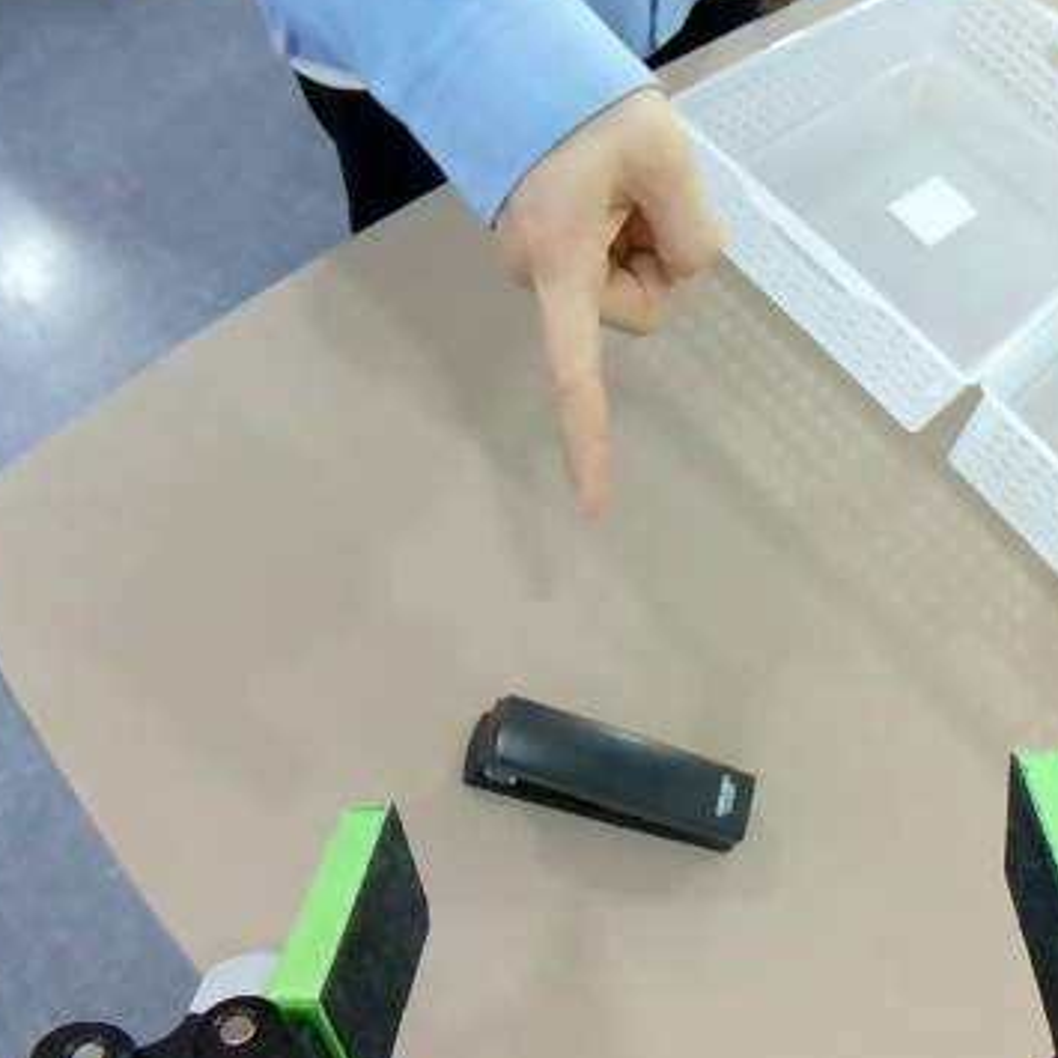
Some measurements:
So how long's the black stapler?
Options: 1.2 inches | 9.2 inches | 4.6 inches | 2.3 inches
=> 4.6 inches
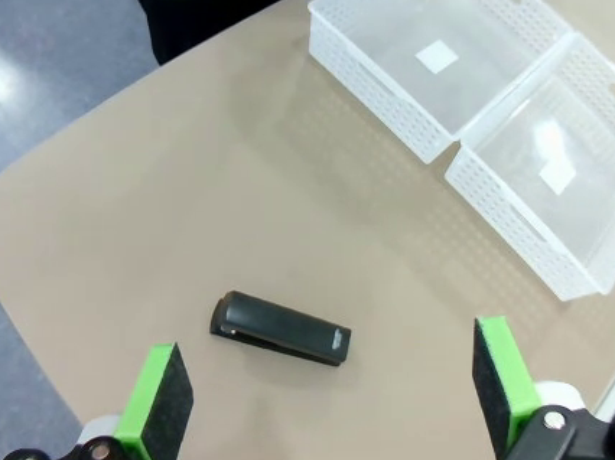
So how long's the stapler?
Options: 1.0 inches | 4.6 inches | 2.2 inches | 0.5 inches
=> 4.6 inches
